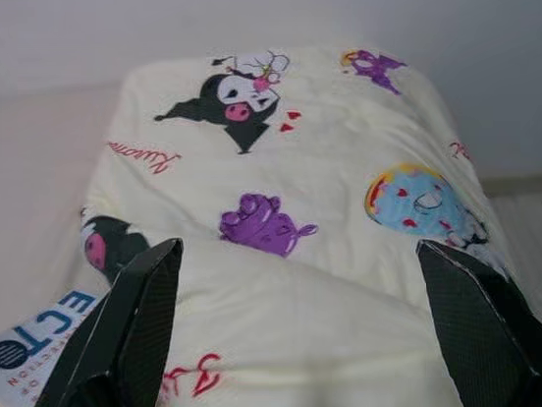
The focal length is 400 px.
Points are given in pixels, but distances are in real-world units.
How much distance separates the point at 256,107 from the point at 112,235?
33.3 cm

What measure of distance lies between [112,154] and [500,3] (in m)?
0.806

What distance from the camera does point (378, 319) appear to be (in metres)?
0.317

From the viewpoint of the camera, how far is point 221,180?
536 mm

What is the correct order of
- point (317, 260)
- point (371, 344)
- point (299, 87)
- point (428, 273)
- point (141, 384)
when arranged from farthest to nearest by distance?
point (299, 87) → point (317, 260) → point (371, 344) → point (428, 273) → point (141, 384)

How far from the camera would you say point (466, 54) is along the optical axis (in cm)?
86.2

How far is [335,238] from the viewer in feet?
1.411

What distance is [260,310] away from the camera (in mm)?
316

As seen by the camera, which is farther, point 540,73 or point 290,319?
point 540,73

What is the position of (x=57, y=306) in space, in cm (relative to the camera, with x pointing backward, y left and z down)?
(-48.3, 26.1, 12.5)

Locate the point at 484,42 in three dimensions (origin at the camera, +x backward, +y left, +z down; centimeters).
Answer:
(-84.6, -45.7, -34.4)

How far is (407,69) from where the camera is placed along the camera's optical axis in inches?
28.30

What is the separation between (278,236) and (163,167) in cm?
22.9

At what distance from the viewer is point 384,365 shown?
287 mm

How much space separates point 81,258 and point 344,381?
41.6 centimetres

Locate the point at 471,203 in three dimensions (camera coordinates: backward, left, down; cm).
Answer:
(-50.9, -25.7, -0.1)

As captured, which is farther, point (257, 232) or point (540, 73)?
point (540, 73)

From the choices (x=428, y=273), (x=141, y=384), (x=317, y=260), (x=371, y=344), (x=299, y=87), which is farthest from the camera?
(x=299, y=87)

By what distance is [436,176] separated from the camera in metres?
0.502

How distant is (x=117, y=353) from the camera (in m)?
0.069

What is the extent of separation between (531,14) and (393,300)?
0.795m

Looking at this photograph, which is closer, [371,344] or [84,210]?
[371,344]

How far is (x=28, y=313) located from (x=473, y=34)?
0.946 m
